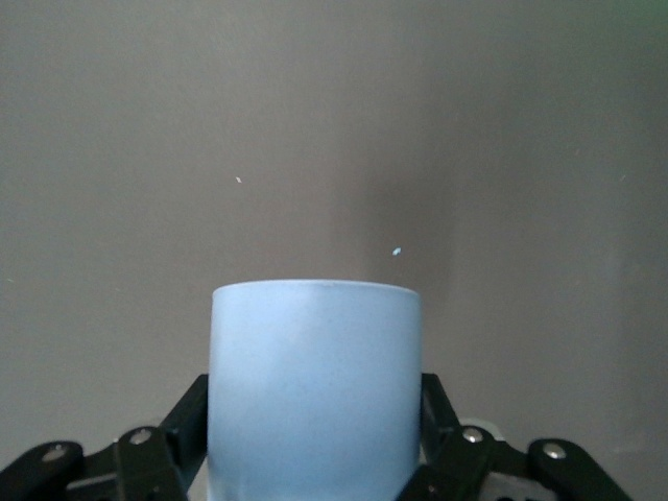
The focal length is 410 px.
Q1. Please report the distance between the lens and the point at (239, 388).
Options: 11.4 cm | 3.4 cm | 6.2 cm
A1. 11.4 cm

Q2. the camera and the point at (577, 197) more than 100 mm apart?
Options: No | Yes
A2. Yes

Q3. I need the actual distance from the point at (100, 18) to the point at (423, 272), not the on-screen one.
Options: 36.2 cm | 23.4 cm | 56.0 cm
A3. 36.2 cm

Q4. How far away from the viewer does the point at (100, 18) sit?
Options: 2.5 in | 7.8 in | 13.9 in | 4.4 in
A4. 13.9 in

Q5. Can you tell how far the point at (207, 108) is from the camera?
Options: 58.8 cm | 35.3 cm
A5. 35.3 cm

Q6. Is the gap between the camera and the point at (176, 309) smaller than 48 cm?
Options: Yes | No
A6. Yes

